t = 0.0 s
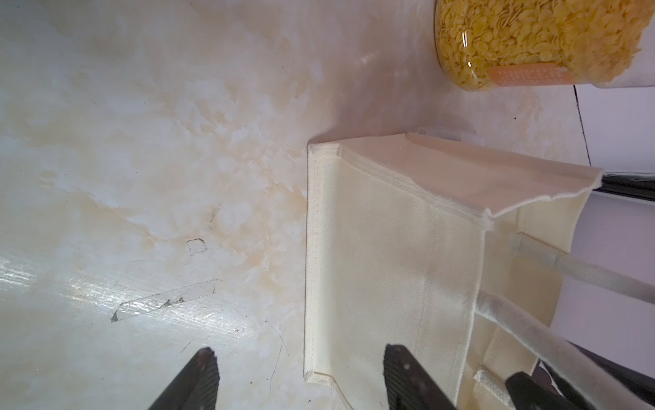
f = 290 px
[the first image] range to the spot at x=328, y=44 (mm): 230
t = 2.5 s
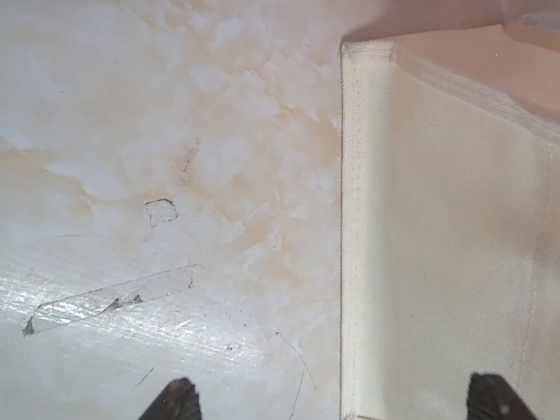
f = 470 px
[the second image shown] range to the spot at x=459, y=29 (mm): 260
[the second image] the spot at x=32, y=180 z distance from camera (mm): 193
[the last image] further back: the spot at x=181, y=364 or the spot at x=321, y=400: spot at x=321, y=400
